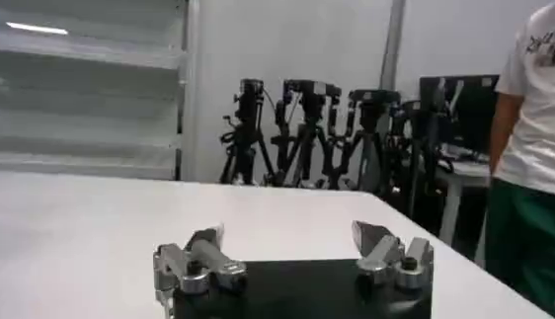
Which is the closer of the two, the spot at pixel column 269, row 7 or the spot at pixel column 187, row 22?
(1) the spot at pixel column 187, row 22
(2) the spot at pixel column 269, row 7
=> (1) the spot at pixel column 187, row 22
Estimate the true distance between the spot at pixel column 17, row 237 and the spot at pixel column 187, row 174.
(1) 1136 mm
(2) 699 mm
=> (1) 1136 mm
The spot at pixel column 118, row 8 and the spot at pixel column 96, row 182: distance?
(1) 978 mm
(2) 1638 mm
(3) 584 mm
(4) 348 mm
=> (1) 978 mm
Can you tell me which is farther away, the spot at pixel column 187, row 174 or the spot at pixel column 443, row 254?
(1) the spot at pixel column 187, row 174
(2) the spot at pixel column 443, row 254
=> (1) the spot at pixel column 187, row 174
